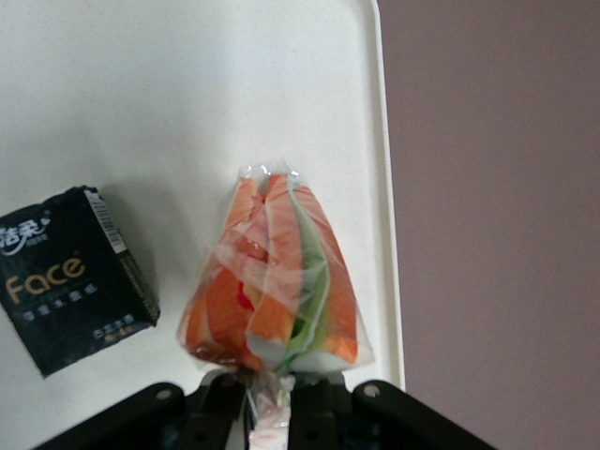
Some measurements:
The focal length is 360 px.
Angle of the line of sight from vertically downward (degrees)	13°
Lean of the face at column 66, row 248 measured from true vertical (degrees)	84°
